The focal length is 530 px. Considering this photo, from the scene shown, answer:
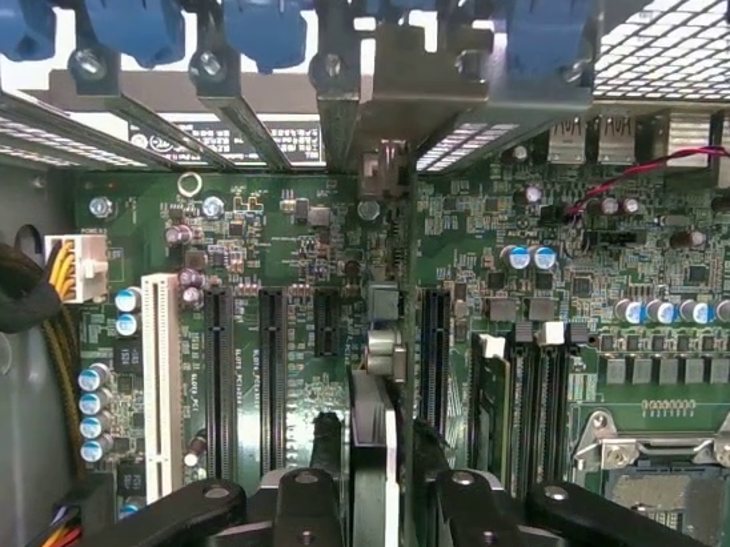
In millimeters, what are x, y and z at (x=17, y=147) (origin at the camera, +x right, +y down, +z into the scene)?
(-94, -34, 138)

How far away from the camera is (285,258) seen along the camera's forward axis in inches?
7.85

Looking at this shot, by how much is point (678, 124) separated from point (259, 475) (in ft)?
0.643

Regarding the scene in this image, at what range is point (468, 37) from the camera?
0.087m

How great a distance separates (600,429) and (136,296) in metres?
0.187

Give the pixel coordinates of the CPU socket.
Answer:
[672, 461]

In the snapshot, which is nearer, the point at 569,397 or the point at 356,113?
the point at 356,113

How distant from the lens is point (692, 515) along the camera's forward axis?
0.214m

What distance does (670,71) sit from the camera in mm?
138

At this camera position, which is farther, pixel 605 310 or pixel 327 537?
pixel 605 310

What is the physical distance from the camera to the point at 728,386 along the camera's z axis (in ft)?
0.695

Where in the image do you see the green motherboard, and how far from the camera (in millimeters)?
(260, 244), 199 millimeters

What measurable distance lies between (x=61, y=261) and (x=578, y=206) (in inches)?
6.85

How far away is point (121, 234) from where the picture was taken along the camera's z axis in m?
0.195

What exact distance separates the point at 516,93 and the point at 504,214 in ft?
0.380

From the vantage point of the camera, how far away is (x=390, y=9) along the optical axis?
8.5 cm

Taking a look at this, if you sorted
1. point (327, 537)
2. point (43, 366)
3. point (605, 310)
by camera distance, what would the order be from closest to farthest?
point (327, 537), point (43, 366), point (605, 310)

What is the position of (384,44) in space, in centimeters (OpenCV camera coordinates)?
(0.3, -3.8, 8.8)

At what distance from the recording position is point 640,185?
20.4 centimetres
